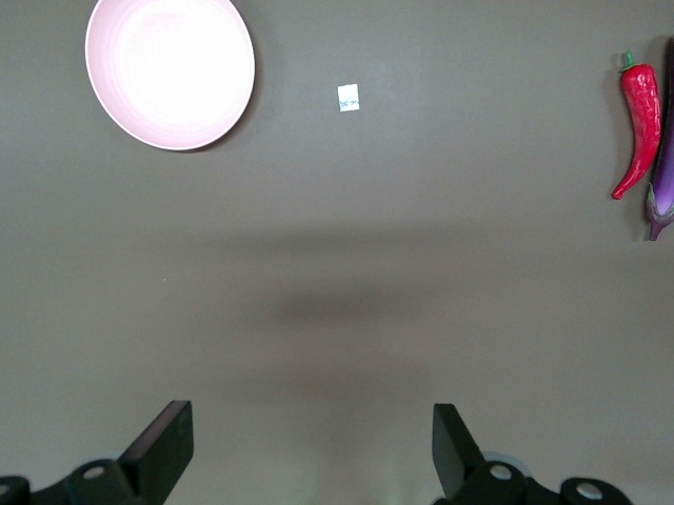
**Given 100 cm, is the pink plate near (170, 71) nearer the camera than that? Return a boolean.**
true

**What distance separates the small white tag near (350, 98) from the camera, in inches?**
The camera is 19.9 in from the small white tag near (350, 98).

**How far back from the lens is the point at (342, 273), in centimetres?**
Its depth is about 56.1 cm.

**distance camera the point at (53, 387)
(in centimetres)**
Around 61.0 cm.

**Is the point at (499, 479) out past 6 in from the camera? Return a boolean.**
false

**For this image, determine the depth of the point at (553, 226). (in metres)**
Roughly 0.543 m from the viewpoint.

